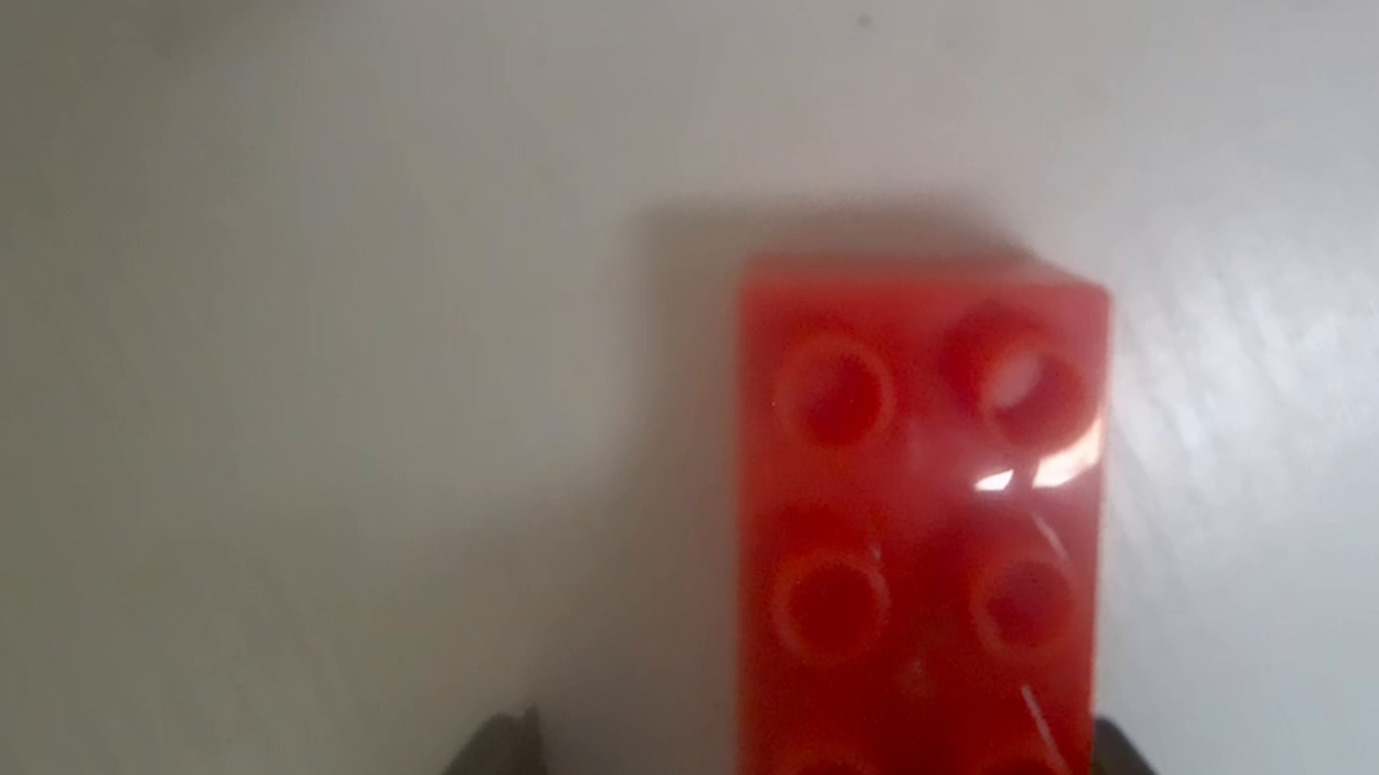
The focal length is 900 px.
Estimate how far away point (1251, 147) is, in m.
0.09
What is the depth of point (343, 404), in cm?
9.2
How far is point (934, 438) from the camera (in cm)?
7.6
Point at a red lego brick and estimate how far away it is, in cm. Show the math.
Pixel: (918, 441)
Endpoints: (741, 648), (1092, 649)
Apparent size = sqrt((1092 - 741)^2 + (649 - 648)^2) = 351 px
True size ≈ 3.1 cm
Distance = focal length * true size / apparent size = 900 * 3.1 / 351 = 7.9 cm
